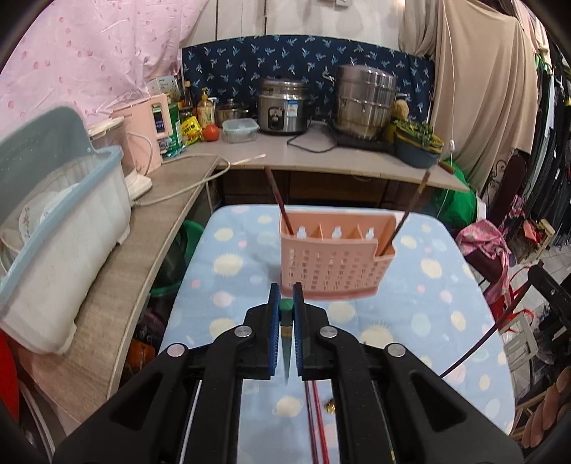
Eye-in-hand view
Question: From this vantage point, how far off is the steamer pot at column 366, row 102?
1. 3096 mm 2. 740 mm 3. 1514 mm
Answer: 2

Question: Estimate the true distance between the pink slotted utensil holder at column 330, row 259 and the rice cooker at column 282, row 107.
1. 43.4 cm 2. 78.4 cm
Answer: 2

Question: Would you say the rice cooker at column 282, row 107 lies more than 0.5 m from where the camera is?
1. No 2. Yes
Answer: 2

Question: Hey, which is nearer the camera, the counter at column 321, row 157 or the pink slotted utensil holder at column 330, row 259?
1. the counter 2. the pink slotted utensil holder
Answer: 2

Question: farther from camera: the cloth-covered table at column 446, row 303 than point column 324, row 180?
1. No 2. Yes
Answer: 1

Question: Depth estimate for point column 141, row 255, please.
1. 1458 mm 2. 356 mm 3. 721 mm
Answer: 2

